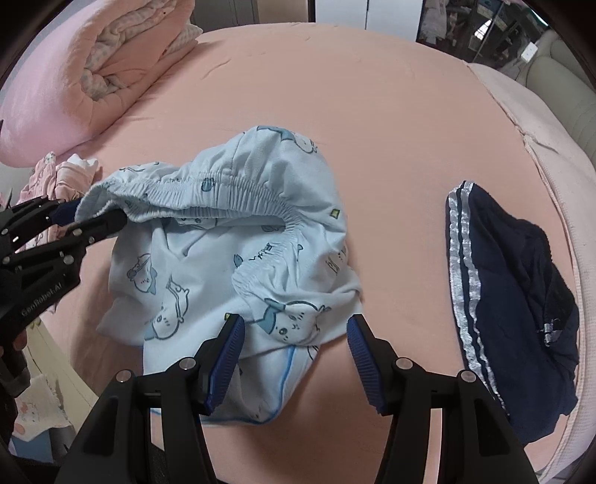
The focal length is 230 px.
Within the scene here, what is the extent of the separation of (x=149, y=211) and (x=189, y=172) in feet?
0.132

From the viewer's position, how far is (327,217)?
0.119m

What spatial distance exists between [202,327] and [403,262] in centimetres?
16.6

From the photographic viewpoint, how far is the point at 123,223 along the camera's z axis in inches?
5.35

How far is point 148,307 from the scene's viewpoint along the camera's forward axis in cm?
14.7

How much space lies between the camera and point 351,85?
1.058ft

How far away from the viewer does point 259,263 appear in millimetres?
133

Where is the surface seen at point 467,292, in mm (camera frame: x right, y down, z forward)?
(146, 31, 158)

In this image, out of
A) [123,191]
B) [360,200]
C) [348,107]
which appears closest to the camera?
[123,191]

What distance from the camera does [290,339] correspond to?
12.5 cm

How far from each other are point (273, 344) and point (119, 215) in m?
0.143

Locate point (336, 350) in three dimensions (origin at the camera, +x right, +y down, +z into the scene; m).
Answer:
(0.028, 0.069, 0.159)

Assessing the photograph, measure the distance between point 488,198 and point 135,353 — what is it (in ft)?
1.262

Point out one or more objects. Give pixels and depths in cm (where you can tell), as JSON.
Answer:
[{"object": "rolled pink quilt", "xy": [75, 67]}, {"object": "gathered elastic waistband", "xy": [224, 197], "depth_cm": 12.4}, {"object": "light blue shorts", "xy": [238, 268], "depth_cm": 13.8}]

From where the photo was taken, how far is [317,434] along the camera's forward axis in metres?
0.133

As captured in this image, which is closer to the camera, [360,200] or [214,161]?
[214,161]

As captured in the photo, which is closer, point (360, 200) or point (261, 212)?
point (261, 212)

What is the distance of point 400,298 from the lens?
175 millimetres
